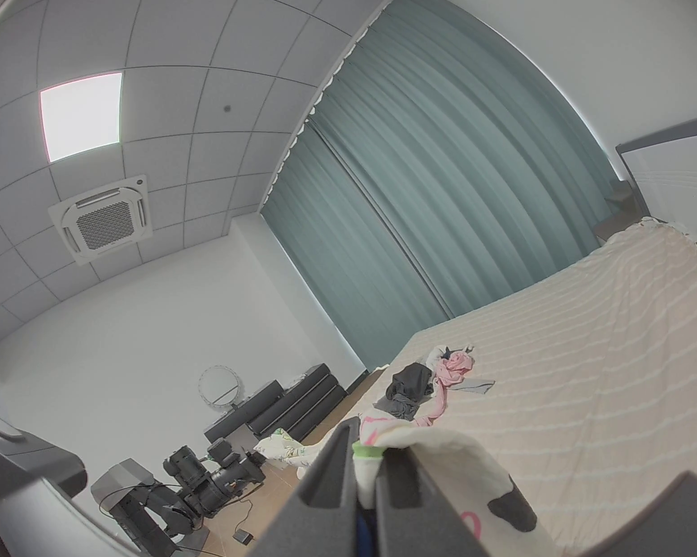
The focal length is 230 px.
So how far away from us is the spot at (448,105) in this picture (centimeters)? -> It's roughly 142cm from the lens.
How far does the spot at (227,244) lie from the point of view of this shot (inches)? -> 130in.
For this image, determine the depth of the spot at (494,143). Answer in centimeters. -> The camera is 134cm from the spot at (494,143).
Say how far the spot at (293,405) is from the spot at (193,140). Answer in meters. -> About 2.89m apart.
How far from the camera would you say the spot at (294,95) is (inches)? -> I'd say 75in.
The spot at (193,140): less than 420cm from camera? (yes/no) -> Yes.
